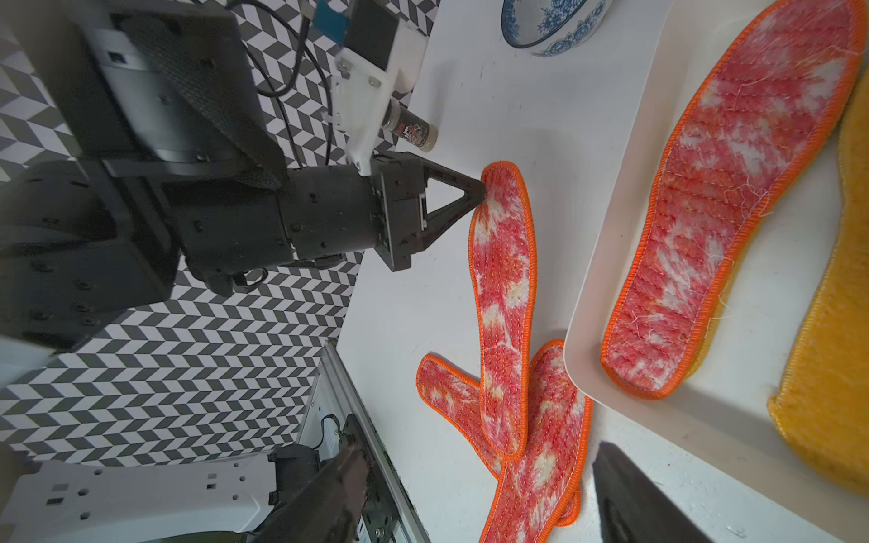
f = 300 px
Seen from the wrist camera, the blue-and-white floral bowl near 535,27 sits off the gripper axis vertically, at 17 cm up.
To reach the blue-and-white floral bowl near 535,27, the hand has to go right.
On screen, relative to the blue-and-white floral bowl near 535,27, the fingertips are lower.
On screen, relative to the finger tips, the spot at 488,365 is higher.
